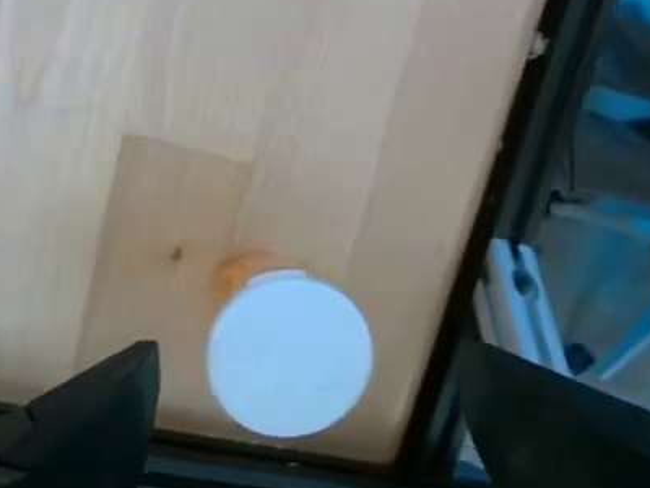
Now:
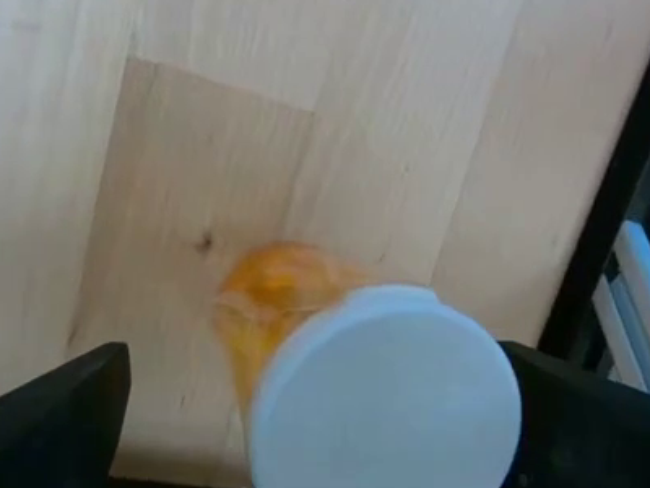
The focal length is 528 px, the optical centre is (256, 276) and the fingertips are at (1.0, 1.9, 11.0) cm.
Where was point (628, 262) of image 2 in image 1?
[493, 270]
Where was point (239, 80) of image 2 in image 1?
[198, 144]
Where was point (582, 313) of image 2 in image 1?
[467, 311]
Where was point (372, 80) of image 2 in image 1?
[292, 140]
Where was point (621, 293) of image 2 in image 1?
[491, 294]
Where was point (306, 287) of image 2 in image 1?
[239, 281]
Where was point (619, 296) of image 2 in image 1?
[490, 296]
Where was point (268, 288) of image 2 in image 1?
[216, 283]
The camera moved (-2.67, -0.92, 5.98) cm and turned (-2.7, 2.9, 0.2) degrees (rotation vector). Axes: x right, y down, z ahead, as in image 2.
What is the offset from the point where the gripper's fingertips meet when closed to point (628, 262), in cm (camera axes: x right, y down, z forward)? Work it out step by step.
In image 1: (493, 270)
Lens distortion: small
With the camera's turn undone = (493, 270) rotated by (2.7, -2.9, -0.2) degrees = (462, 245)
Shift in x = 462 - 628 = -166 px
Pixels from centre = 462 - 256 = 206 px
Depth = (focal length · move right - pixels from centre · move ahead) / shift = (528 · (-2.67) - 206 · 5.98) / (-166) = (-1409.76 - 1231.88) / (-166) = -2641.64 / (-166) = 15.9 cm
Right of the camera = (x - centre x) · depth / focal length = (628 - 256) · 15.9 / 528 = 11.2 cm
Down from the camera = (y - centre y) · depth / focal length = (262 - 276) · 15.9 / 528 = -0.4 cm
Offset = (right, down, depth) - fingertips = (11.2, -0.4, 15.9) - (1.0, 1.9, 11.0) = (10.2, -2.3, 4.9) cm
Between the fingers? no
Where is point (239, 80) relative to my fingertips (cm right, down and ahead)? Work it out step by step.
In image 1: (198, 144)
Lens distortion: small
With the camera's turn undone = (198, 144) rotated by (2.7, -2.9, -0.2) degrees = (169, 116)
Shift in x = 169 - 239 = -70 px
Pixels from centre = 169 - 256 = -87 px
Depth = (focal length · move right - pixels from centre · move ahead) / shift = (528 · (-2.67) - (-87) · 5.98) / (-70) = (-1409.76 - (-520.26)) / (-70) = -889.5 / (-70) = 12.7 cm
Right of the camera = (x - centre x) · depth / focal length = (239 - 256) · 12.7 / 528 = -0.4 cm
Down from the camera = (y - centre y) · depth / focal length = (80 - 276) · 12.7 / 528 = -4.7 cm
Offset = (right, down, depth) - fingertips = (-0.4, -4.7, 12.7) - (1.0, 1.9, 11.0) = (-1.4, -6.6, 1.7) cm
Between the fingers? no
